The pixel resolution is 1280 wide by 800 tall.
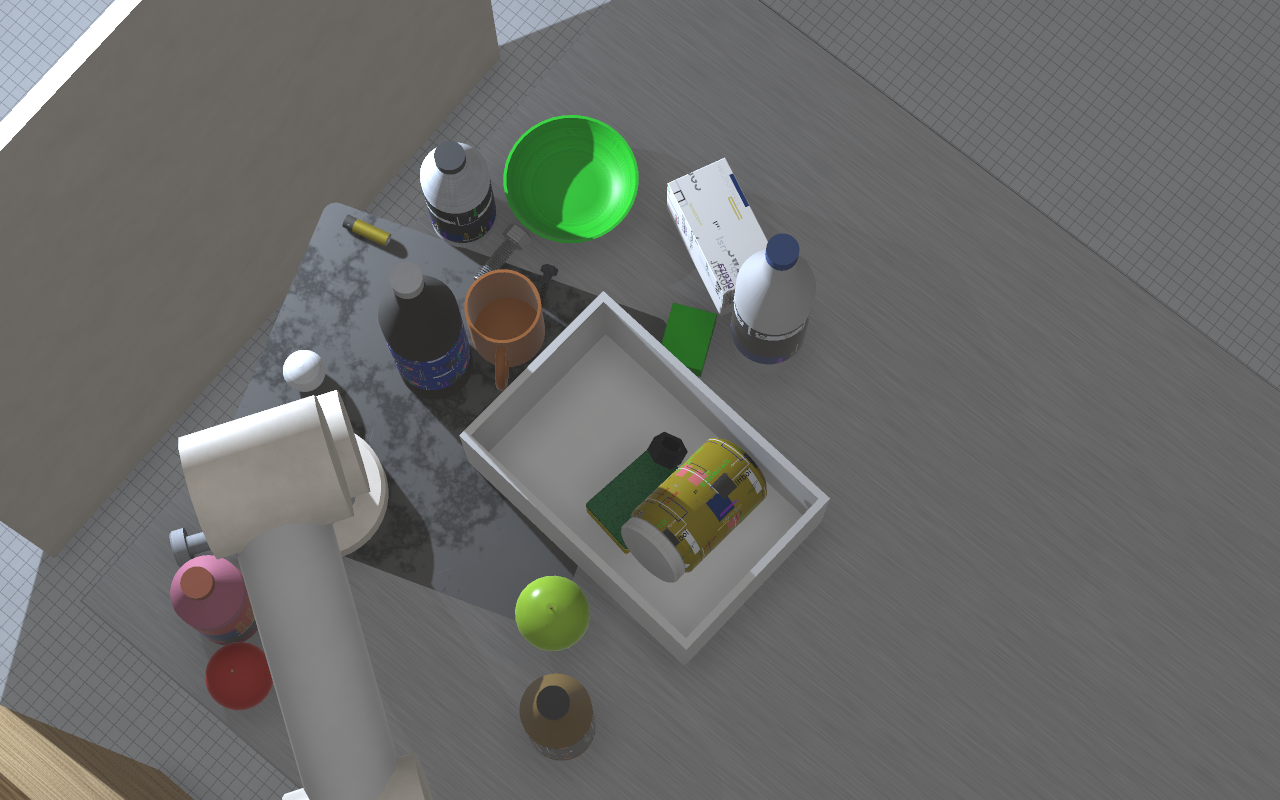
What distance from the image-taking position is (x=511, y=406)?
226.0 cm

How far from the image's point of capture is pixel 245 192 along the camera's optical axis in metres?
2.869

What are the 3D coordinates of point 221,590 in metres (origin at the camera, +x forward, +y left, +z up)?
(2.152, 0.391, -0.178)

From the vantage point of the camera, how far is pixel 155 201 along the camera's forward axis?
8.706ft

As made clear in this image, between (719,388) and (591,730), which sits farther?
(719,388)

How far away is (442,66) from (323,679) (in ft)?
5.015

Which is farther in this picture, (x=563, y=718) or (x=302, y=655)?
(x=563, y=718)

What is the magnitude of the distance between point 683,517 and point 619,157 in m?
0.417

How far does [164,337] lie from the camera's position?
296.8 centimetres

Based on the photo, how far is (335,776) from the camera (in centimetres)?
181.1

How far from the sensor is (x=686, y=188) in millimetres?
2313

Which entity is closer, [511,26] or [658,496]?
[658,496]

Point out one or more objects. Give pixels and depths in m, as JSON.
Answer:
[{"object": "battery", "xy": [366, 230], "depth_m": 2.373}, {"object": "bottle", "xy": [558, 716], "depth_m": 2.056}]

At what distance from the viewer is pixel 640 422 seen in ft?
7.659

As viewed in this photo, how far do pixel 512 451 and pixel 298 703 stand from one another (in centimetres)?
57.2

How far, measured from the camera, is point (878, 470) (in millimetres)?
2325

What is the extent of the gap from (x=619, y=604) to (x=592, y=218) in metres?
0.404

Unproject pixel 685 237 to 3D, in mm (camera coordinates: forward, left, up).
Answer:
(2357, -47, 166)
